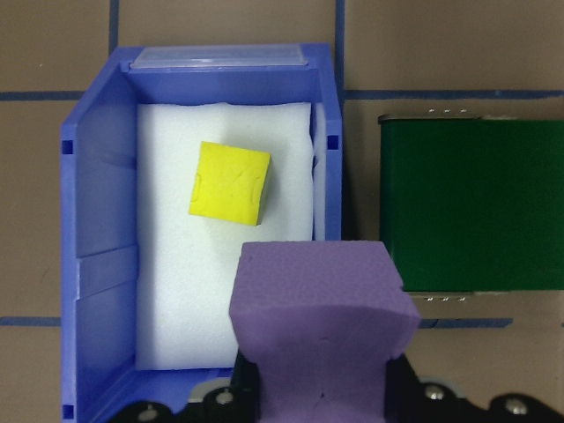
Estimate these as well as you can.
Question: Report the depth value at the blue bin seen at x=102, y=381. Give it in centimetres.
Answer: Its depth is about 33.5 centimetres.

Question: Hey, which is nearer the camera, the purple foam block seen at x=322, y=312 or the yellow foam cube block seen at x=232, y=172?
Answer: The purple foam block, by the look of it.

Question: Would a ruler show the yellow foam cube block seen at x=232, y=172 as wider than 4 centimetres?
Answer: Yes

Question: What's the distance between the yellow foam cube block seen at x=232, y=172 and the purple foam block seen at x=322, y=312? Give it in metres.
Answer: Close to 0.227 metres.

